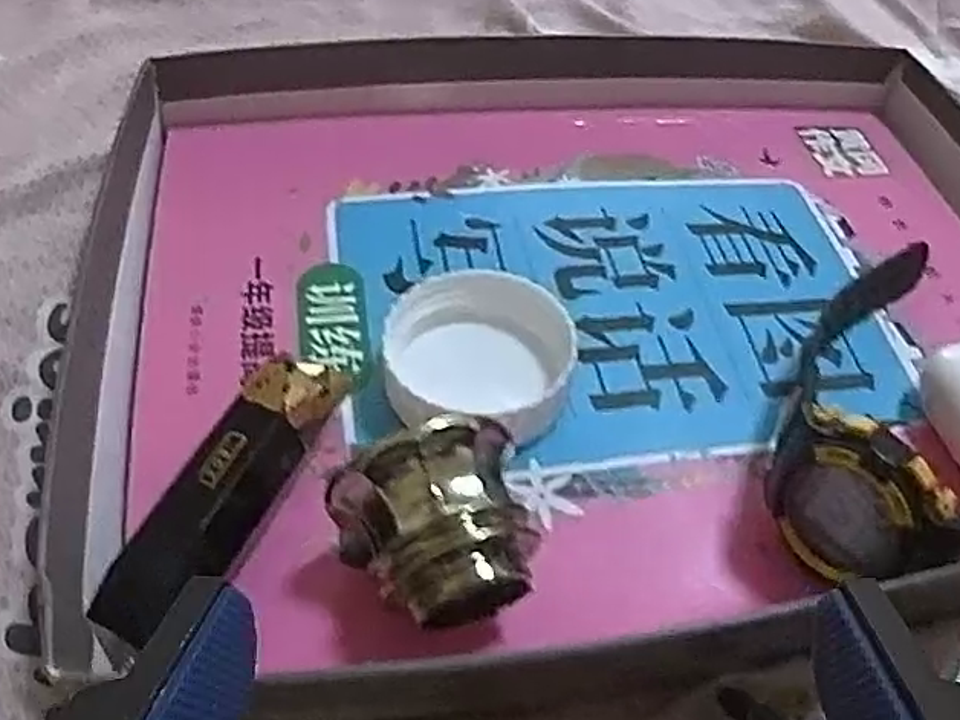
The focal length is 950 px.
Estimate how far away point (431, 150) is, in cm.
32.0
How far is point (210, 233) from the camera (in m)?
0.280
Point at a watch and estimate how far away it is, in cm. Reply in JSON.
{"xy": [849, 489], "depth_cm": 20.2}
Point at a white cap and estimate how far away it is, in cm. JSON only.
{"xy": [477, 352], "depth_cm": 24.4}
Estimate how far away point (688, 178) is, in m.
0.327
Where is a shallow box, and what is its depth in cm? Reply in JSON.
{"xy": [115, 275], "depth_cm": 24.4}
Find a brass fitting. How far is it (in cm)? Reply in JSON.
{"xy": [436, 520], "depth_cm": 18.3}
